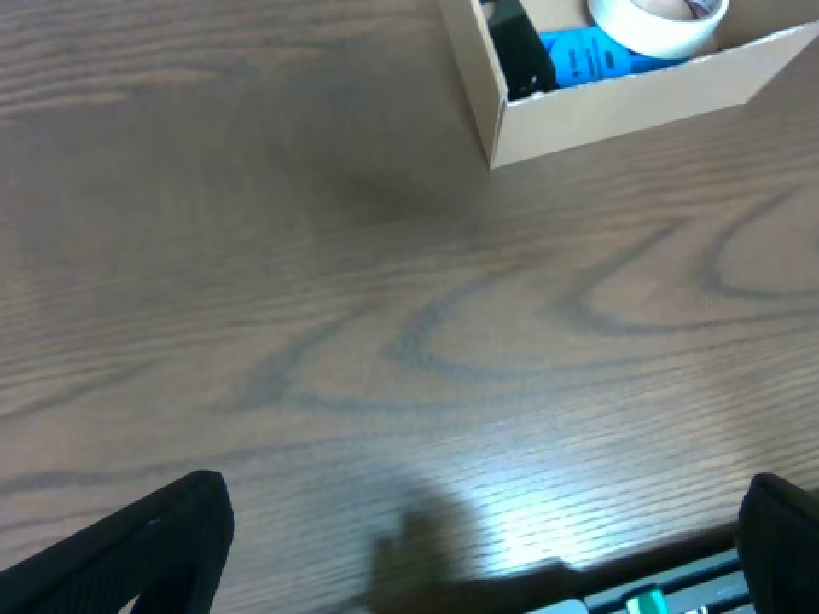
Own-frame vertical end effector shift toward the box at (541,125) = up
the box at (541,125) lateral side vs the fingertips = right
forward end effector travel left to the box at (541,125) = 0.255 m
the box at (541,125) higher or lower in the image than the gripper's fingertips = higher
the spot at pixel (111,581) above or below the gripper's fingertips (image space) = below
